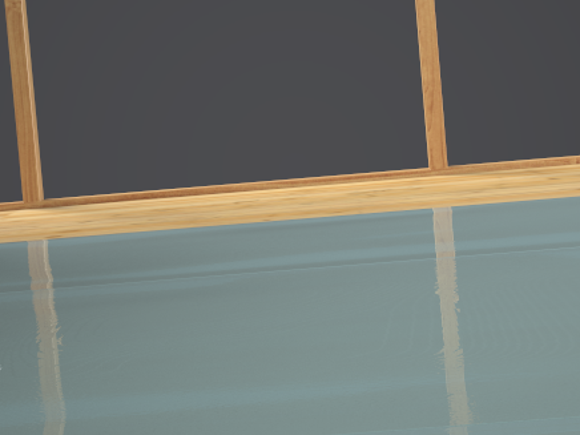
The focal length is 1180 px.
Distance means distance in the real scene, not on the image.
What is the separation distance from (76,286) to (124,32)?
2.50 meters

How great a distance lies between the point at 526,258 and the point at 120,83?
2913 mm

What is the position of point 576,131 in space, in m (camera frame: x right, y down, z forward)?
(1.31, -0.39, 5.35)

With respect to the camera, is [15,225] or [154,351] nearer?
[154,351]

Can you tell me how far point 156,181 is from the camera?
5.45 metres

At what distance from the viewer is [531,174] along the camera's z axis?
503 centimetres

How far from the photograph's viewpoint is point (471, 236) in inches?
134

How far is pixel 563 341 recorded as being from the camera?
206 centimetres

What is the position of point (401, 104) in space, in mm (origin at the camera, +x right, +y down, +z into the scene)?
(508, -518, 5369)

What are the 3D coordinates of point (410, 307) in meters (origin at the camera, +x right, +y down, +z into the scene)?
(0.25, 0.19, 2.46)

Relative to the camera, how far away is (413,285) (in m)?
2.71

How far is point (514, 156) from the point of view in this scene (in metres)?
5.38

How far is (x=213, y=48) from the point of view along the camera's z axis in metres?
5.37

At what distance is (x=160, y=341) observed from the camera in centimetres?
235

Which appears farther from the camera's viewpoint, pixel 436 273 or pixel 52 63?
pixel 52 63

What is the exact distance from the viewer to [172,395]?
1930mm

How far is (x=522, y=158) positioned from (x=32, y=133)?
2251 mm

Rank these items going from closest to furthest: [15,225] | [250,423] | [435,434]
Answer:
[435,434]
[250,423]
[15,225]

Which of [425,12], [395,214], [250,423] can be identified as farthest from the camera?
[425,12]

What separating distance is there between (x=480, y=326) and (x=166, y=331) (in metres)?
0.64

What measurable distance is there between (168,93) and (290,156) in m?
0.63

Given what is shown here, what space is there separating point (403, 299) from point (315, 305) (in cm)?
19
